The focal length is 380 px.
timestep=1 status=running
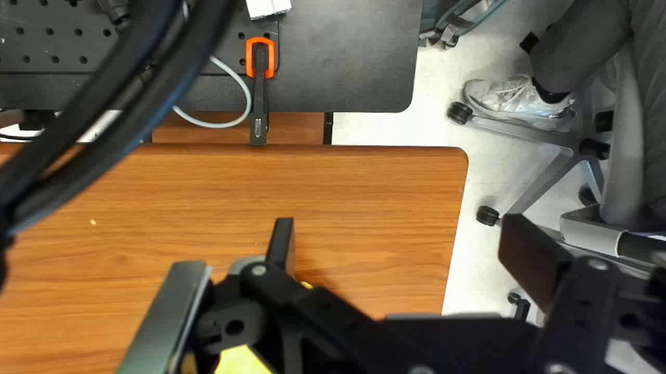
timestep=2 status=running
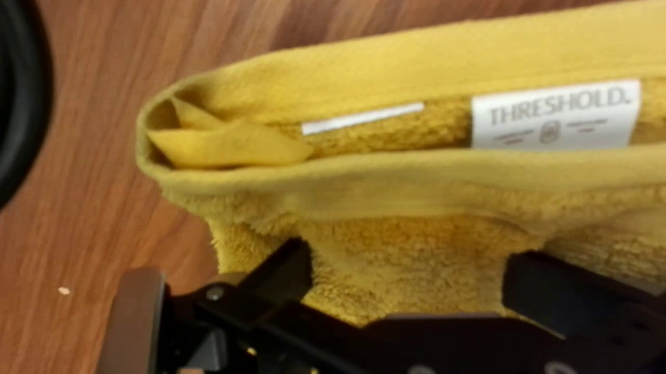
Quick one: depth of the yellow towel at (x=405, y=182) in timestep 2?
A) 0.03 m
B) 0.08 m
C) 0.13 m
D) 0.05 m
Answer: C
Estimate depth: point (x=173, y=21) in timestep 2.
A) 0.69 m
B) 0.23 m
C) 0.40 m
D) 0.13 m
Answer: D
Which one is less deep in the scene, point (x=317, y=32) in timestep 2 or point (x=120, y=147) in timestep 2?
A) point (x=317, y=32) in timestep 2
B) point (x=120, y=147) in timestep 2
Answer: A
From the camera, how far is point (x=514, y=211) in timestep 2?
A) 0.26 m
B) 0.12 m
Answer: B
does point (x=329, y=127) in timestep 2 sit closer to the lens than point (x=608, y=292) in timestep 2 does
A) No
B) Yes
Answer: A
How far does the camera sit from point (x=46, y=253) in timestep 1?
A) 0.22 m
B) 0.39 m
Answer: B
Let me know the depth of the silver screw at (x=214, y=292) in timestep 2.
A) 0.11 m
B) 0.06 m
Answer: A
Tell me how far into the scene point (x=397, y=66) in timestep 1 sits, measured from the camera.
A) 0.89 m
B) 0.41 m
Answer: B
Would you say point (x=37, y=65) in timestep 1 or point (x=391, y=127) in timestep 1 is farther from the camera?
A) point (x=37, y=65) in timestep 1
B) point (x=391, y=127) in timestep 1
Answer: B
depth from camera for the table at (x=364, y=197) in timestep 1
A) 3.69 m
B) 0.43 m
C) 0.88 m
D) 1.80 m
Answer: B
